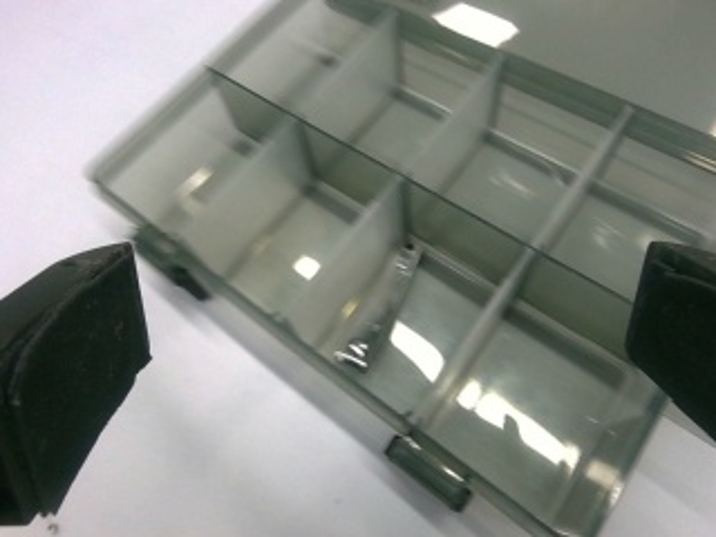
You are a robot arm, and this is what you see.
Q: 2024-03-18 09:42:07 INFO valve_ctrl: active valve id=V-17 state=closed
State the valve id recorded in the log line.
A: V-17
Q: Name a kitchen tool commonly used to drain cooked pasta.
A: A colander
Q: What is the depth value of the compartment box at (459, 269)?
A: Estimated at 7.3 inches.
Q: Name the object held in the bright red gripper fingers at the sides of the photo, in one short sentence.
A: The gripper fingers are black, not bright red, and they aren't holding anything.
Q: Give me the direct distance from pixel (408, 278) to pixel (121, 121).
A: The distance is about 6.5 inches.
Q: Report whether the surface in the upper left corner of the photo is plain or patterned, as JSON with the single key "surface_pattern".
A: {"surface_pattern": "plain"}
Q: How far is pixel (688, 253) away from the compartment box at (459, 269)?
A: approx 4.2 inches
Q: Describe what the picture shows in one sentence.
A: A clear, grey-green plastic box with divided compartments sits on a white surface between two dark gripper fingers, with a small shiny metallic object in one compartment.
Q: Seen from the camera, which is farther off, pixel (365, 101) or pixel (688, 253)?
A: That's pixel (365, 101).
